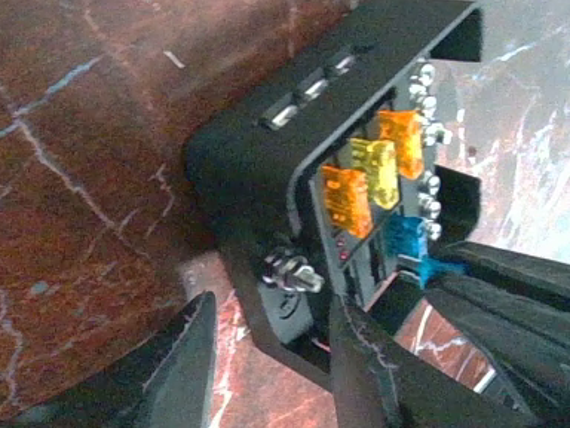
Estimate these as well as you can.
* **the spot at pixel (28,342) vs the spot at pixel (523,89) closest:** spot at pixel (28,342)
* **the spot at pixel (74,28) range from camera (centimeters):** 10.5
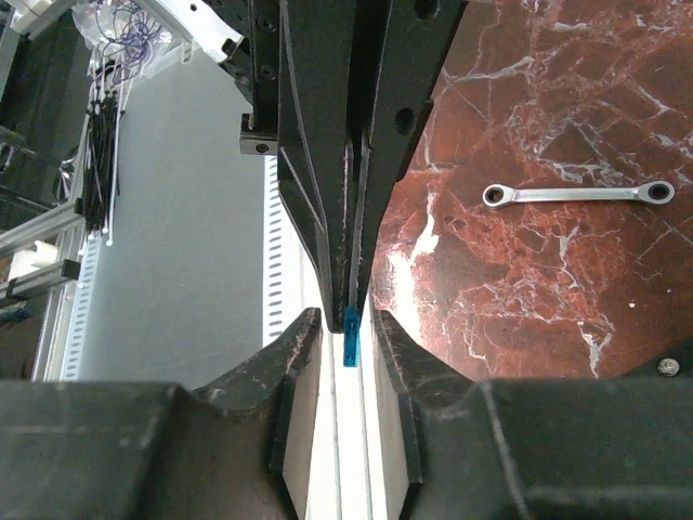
* **the spot at pixel (460,75) vs the spot at pixel (201,187) closest:** spot at pixel (460,75)
* **the spot at pixel (364,223) range from camera (centimeters):** 15.2
